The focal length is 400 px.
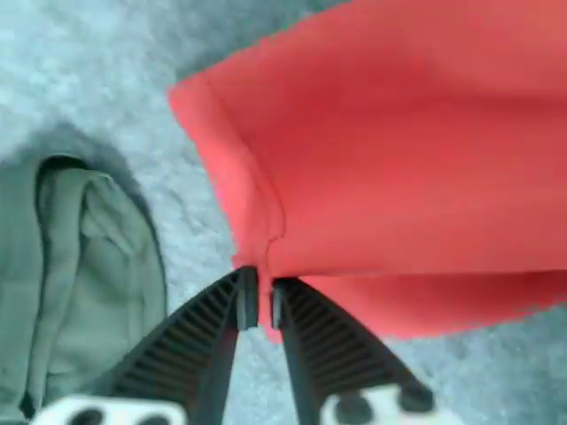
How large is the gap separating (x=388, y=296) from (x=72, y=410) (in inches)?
5.18

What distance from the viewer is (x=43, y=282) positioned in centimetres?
17.6

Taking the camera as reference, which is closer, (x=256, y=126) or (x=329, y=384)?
(x=329, y=384)

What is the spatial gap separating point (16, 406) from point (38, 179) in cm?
10.9

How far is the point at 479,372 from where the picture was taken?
21.0 centimetres

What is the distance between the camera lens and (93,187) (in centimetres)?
16.9

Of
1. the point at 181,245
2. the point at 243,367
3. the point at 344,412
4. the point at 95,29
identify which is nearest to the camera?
the point at 344,412

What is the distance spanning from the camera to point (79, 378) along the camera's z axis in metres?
0.19

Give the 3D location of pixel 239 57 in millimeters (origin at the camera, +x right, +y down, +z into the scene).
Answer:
(-16, -60, 154)

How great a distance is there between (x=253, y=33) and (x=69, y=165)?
9.5cm

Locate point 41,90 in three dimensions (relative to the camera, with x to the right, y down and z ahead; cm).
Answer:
(-10.0, -5.1, 16.6)

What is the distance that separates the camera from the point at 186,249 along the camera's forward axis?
0.619 feet

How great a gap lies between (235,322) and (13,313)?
125 mm

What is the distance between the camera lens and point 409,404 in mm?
74

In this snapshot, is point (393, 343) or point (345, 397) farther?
point (393, 343)

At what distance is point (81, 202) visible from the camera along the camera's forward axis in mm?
168

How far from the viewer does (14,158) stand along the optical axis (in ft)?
0.58
